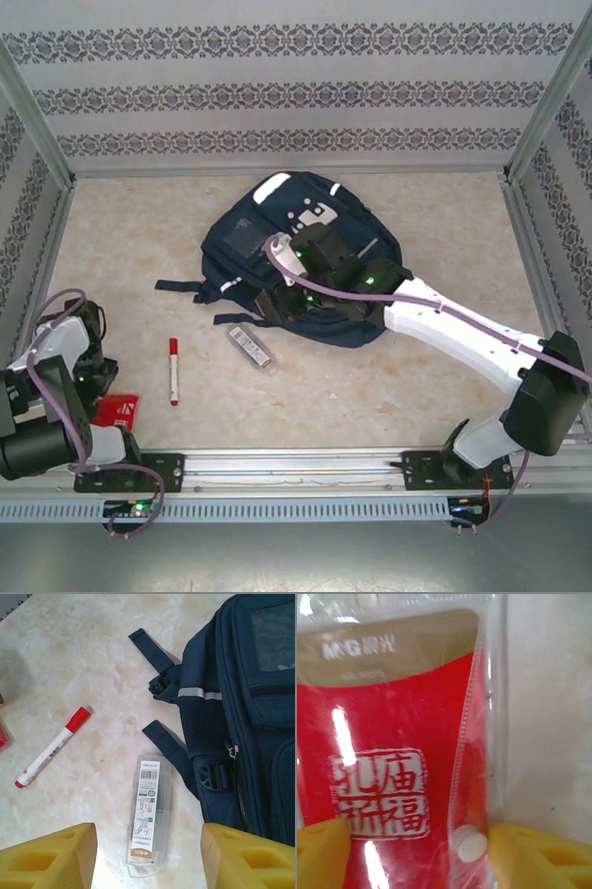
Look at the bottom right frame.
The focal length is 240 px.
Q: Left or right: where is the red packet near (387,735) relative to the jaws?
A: Left.
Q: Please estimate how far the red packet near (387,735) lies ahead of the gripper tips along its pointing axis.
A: 6 mm.
